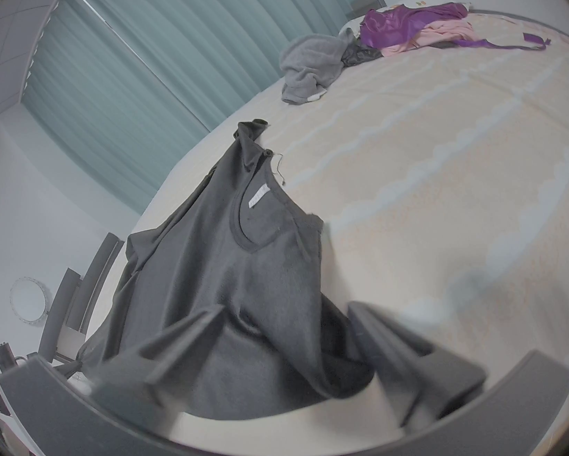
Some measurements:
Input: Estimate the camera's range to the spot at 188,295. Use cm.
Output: Its depth is about 15.3 centimetres.
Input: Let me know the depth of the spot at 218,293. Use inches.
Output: It's 5.4 inches away.
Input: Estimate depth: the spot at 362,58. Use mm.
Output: Somewhere near 296 millimetres.
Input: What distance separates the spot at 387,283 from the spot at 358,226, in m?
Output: I get 0.042 metres.
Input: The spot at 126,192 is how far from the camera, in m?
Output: I'd estimate 1.791 metres.
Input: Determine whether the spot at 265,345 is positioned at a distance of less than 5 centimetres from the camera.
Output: no
